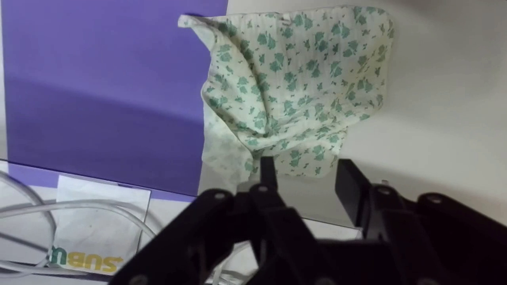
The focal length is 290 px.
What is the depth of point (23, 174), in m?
0.410
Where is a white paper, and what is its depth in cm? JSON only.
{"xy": [99, 221], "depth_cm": 43.8}
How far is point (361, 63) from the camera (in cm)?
42.6
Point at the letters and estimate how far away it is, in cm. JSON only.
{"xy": [85, 259], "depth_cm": 45.1}
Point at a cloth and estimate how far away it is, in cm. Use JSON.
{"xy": [305, 79], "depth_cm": 41.9}
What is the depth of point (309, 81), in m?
0.422
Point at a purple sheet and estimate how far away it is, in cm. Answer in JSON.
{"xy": [99, 59], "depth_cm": 38.0}
